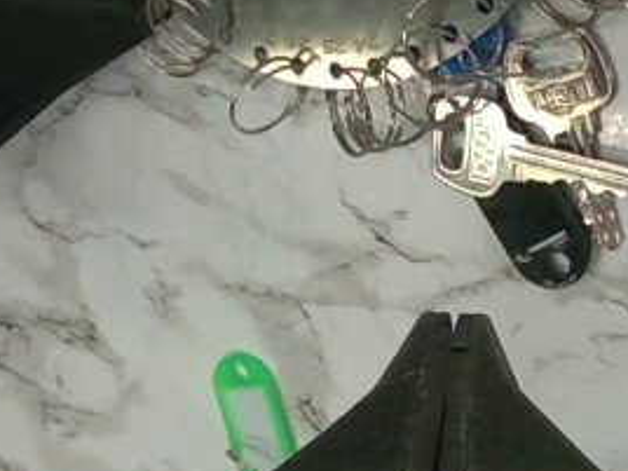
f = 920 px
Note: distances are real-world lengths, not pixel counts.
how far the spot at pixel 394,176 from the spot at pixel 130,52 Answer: ~0.089 metres
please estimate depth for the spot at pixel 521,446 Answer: ~0.088 metres
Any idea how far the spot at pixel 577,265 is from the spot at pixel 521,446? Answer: ~0.134 metres
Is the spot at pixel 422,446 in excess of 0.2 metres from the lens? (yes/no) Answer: no
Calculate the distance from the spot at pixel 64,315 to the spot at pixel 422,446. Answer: ~0.263 metres
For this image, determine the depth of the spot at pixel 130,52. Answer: ~0.275 metres
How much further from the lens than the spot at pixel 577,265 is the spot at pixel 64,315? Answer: ~0.121 metres
